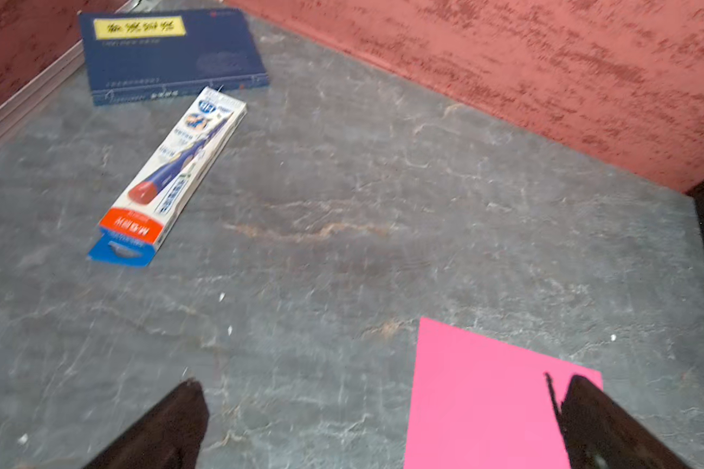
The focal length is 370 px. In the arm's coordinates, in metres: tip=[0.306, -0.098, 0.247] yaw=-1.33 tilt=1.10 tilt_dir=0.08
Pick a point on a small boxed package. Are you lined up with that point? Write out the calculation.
Small boxed package: at (135, 225)
Spot straight below the gripper: (288, 437)
Offset right in the picture ≈ -0.153 m
Offset up in the picture ≈ 0.144 m
Picture right, in the arm's axes = (cos(yaw), sin(yaw)) = (cos(-1.33), sin(-1.33)) = (0.238, -0.971)
Picture up, in the arm's axes = (-sin(yaw), cos(yaw)) = (0.971, 0.238)
Move = offset right × picture right + offset up × picture up = -0.153 × (0.238, -0.971) + 0.144 × (0.971, 0.238) = (0.103, 0.183) m
Goal = tip + move = (0.306, -0.098) + (0.103, 0.183) = (0.409, 0.085) m
Length of the move = √(0.103² + 0.183²) = 0.210 m
Lined up (within 0.02 m)? 0.210 ≥ 0.02, so no
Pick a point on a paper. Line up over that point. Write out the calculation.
Paper: at (485, 455)
Spot straight below the gripper: (288, 437)
Offset right in the picture ≈ 0.171 m
Offset up in the picture ≈ -0.010 m
Picture right, in the arm's axes = (cos(yaw), sin(yaw)) = (cos(-1.33), sin(-1.33)) = (0.238, -0.971)
Picture up, in the arm's axes = (-sin(yaw), cos(yaw)) = (0.971, 0.238)
Move = offset right × picture right + offset up × picture up = 0.171 × (0.238, -0.971) + (-0.010) × (0.971, 0.238) = (0.031, -0.168) m
Goal = tip + move = (0.306, -0.098) + (0.031, -0.168) = (0.337, -0.266) m
Length of the move = √(0.031² + (-0.168)²) = 0.171 m
Lined up before the move (within 0.02 m)? 0.171 ≥ 0.02, so no
